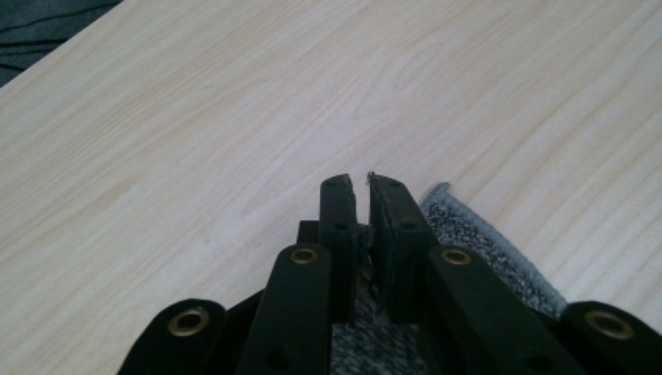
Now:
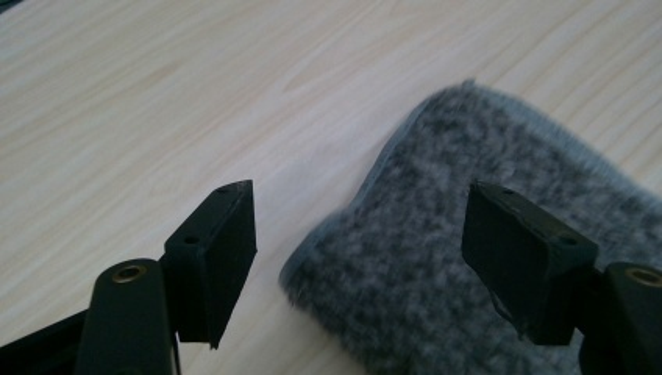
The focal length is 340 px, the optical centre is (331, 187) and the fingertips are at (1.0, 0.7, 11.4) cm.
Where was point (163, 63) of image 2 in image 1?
[115, 180]
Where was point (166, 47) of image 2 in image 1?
[118, 161]
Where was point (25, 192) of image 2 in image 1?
out of view
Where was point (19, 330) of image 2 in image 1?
out of view
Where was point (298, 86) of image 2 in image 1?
[258, 207]
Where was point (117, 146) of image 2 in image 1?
[70, 282]
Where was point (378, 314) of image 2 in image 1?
out of view
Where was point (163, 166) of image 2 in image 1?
[117, 306]
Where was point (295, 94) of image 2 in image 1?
[255, 217]
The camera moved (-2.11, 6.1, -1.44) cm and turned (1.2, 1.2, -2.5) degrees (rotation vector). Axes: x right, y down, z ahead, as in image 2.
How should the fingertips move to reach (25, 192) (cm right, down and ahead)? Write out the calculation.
In image 1: out of view, so can't triangulate
Estimated depth ≈ 17.3 cm
Right of the camera = (x − centre x) × depth / focal length = (25 − 331) × 17.3 / 340 = -15.6 cm
Down from the camera = (y − centre y) × depth / focal length = (192 − 187) × 17.3 / 340 = 0.3 cm
Offset = (right, down, depth) − fingertips = (-15.6, 0.3, 17.3) − (1.0, 0.7, 11.4) = (-16.6, -0.4, 5.9) cm
Between the fingers? no
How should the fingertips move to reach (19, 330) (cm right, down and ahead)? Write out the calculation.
In image 1: out of view, so can't triangulate
Estimated depth ≈ 15.1 cm
Right of the camera = (x − centre x) × depth / focal length = (19 − 331) × 15.1 / 340 = -13.9 cm
Down from the camera = (y − centre y) × depth / focal length = (330 − 187) × 15.1 / 340 = 6.4 cm
Offset = (right, down, depth) − fingertips = (-13.9, 6.4, 15.1) − (1.0, 0.7, 11.4) = (-14.9, 5.7, 3.7) cm
Between the fingers? no
